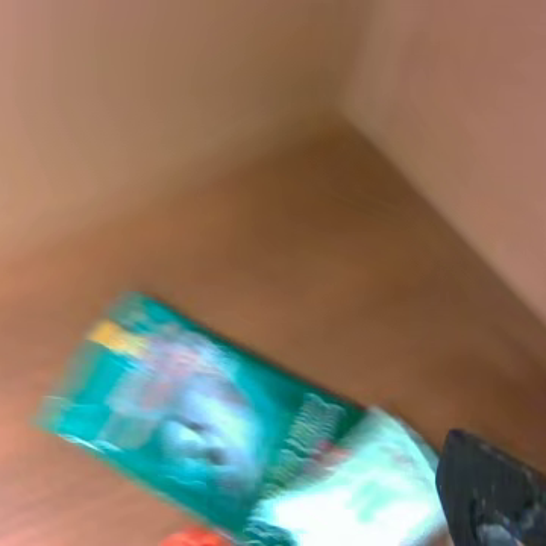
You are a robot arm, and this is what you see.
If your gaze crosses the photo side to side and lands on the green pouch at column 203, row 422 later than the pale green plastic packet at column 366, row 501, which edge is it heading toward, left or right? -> left
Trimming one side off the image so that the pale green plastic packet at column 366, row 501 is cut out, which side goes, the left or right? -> right
